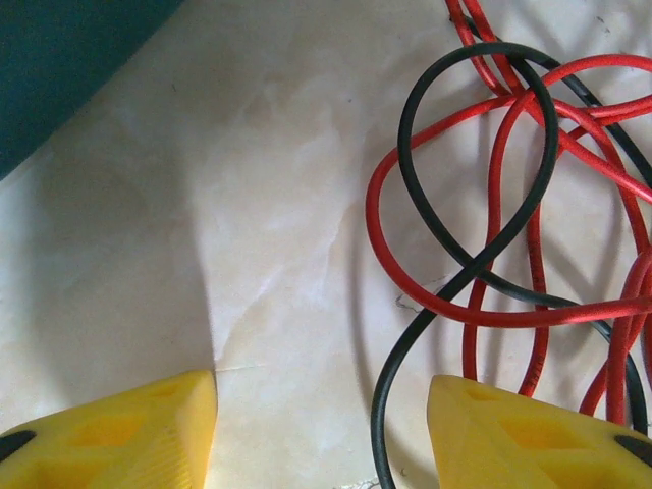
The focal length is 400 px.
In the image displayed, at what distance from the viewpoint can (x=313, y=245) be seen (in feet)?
0.35

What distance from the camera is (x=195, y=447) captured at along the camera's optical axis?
8.2 cm

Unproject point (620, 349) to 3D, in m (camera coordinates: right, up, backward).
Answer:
(0.068, -0.023, -0.089)

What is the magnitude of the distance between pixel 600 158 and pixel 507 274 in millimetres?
46

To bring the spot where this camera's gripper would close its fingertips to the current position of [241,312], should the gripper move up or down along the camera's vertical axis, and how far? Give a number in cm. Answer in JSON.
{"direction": "up", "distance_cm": 1.8}

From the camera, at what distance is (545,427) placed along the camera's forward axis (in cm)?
7.1

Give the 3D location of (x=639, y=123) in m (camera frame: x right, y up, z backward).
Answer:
(0.106, 0.041, -0.132)

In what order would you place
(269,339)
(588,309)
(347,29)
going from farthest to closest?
(347,29)
(269,339)
(588,309)

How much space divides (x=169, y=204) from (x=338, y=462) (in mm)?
77

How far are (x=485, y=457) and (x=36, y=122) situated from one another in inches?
4.28

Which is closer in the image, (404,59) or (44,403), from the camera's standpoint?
(44,403)

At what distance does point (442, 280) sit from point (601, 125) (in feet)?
0.24

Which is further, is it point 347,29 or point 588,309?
point 347,29

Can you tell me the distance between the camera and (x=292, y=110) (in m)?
0.11

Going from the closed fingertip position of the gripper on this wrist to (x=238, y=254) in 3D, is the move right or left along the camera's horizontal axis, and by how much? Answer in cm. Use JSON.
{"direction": "left", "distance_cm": 2.1}

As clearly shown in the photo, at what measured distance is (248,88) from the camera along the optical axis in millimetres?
112

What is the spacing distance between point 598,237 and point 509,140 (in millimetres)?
40

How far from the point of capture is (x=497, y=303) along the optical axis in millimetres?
112

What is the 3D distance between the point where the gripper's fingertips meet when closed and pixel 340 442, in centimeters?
1.5

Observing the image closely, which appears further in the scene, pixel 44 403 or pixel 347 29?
pixel 347 29

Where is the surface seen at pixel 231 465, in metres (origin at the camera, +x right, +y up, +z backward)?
(-0.021, -0.051, -0.093)

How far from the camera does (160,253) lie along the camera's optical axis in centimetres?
10.0

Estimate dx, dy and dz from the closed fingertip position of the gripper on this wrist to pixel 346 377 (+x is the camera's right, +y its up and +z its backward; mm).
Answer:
(6, 1, -8)

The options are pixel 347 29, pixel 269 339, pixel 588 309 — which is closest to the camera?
pixel 588 309

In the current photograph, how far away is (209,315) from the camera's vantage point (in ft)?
0.32

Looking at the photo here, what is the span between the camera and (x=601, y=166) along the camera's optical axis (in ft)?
0.39
